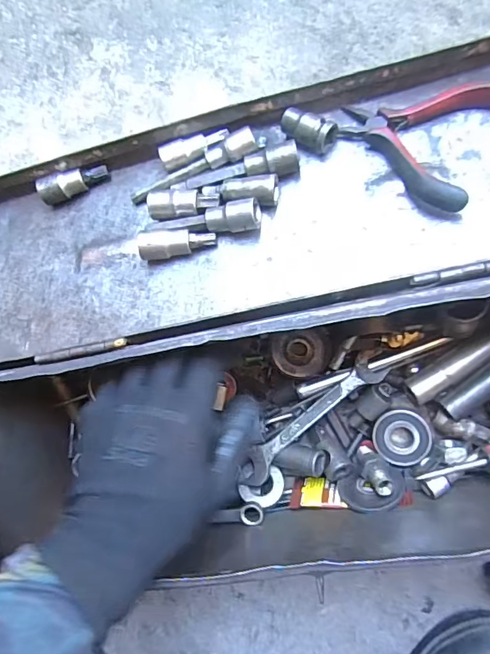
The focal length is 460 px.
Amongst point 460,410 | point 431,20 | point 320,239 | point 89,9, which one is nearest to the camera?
point 320,239

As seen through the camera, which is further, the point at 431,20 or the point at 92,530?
the point at 431,20

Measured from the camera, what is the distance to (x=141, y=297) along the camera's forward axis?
0.335 metres

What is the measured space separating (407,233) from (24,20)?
0.446 metres

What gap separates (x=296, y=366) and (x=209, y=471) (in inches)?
5.49

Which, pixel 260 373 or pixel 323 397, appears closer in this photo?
pixel 323 397

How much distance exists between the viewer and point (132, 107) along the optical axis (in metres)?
0.449

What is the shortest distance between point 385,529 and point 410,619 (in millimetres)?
153

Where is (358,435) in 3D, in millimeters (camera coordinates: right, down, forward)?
(98, 93, 401)

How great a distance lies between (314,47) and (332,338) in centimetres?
26.6

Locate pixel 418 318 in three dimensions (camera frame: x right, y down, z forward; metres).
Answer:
(0.142, -0.007, 0.381)

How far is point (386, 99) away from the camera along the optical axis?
1.115 ft

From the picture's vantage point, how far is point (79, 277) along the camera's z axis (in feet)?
1.162

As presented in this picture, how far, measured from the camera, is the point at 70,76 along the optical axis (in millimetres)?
460

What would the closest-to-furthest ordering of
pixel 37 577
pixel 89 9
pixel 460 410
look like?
pixel 37 577 → pixel 460 410 → pixel 89 9

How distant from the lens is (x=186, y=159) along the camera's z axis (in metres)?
0.346

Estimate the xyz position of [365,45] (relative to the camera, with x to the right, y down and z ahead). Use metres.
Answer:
(0.108, -0.252, 0.414)

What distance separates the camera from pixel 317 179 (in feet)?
1.104

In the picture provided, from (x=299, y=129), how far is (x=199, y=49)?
18.1cm

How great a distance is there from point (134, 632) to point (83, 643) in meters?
0.266

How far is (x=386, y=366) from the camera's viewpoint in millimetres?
381

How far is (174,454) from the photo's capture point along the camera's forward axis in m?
0.274

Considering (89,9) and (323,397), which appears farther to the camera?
(89,9)
